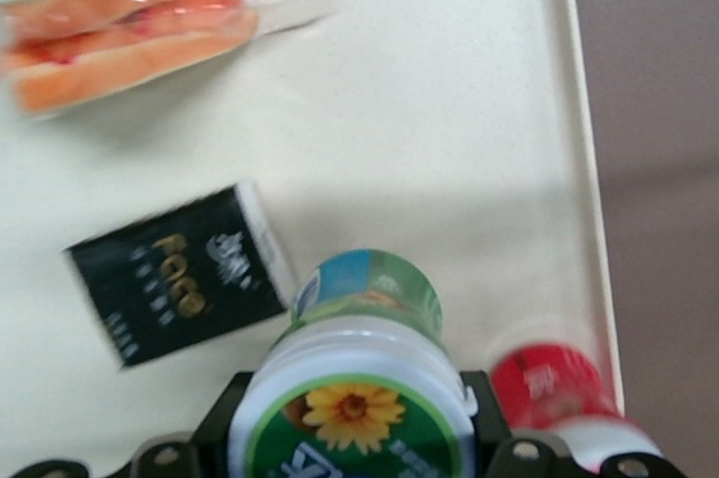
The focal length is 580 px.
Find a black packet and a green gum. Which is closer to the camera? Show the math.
Black packet: pixel (178, 278), depth ≈ 22.8 cm
Green gum: pixel (351, 435), depth ≈ 12.1 cm
Depths: 12.1 < 22.8
Closer to the camera: green gum
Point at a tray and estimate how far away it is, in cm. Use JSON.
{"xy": [439, 57], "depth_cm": 23.0}
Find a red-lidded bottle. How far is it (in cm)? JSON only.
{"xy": [555, 390], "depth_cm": 21.9}
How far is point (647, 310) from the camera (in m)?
0.251
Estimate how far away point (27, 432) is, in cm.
26.0
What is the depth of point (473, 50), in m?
0.230
